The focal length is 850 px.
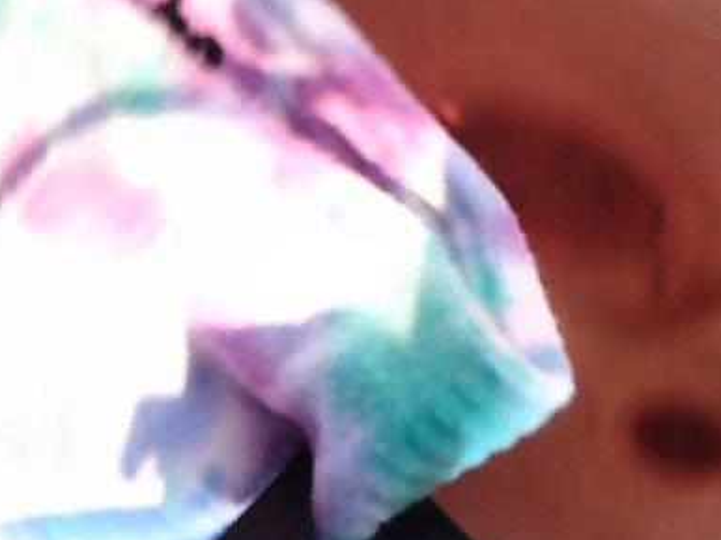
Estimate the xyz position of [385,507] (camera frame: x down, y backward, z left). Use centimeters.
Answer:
(2.9, -10.5, -0.3)

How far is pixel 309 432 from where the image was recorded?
11.6cm

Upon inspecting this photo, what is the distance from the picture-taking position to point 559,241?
122mm

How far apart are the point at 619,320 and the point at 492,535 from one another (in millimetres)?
39

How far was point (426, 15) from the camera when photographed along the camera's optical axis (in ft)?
0.408

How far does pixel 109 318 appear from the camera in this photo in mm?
125

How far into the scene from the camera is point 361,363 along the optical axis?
0.369 ft

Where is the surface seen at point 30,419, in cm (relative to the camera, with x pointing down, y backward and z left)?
(2.3, -12.7, 5.0)

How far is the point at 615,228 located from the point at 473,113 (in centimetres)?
2.6

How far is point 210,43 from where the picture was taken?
0.427 ft

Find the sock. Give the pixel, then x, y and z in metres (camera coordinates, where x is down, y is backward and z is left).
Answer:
(187, 256), at (-0.002, -0.123, 0.025)

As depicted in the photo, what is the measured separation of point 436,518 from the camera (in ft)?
0.342

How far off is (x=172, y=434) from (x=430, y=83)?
64 millimetres

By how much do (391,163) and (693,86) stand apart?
4.1 cm

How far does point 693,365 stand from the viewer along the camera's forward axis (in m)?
0.118
